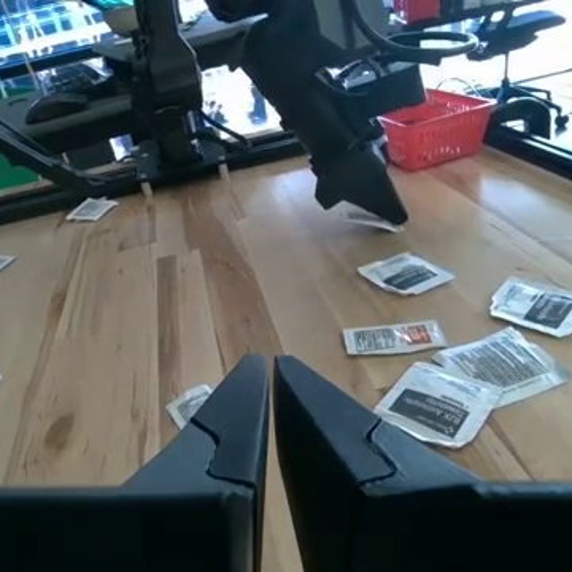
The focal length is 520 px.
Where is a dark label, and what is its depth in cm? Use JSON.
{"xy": [423, 407], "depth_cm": 28.4}
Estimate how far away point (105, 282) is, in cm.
49.5
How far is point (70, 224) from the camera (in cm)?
65.4
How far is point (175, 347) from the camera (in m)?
0.382
